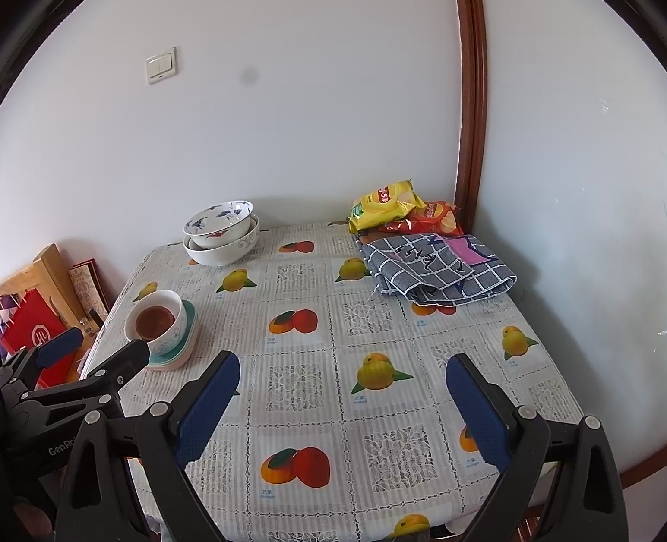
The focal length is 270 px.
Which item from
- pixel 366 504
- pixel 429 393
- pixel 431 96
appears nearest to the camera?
pixel 366 504

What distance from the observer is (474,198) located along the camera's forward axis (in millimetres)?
700

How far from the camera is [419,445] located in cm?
26.0

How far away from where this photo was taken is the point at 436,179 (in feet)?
2.352

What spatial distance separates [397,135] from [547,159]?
0.392 metres

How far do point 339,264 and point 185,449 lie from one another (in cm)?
51.4

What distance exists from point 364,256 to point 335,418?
343 millimetres

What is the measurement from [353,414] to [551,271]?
511 millimetres

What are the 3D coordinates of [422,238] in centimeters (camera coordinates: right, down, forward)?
(18.5, -6.8, 53.4)

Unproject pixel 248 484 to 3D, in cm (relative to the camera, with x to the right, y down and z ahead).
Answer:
(-10.6, 25.2, 22.9)

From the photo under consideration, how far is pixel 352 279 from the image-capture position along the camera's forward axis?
522 millimetres

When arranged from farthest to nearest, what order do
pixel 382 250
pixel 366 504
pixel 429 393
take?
pixel 382 250, pixel 429 393, pixel 366 504

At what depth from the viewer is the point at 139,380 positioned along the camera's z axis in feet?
1.120

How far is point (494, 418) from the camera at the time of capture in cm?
6.5

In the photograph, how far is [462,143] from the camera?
0.644 meters

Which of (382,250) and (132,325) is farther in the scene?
(382,250)

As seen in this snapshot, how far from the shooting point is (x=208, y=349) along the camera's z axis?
40.2 cm

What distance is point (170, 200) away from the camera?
2.123 ft

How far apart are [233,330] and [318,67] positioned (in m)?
0.624

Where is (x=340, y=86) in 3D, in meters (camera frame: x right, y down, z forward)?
(0.014, -0.461, 0.549)

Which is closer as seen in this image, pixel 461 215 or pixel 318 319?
pixel 318 319

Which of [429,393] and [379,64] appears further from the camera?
[379,64]

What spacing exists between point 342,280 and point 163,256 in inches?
20.80
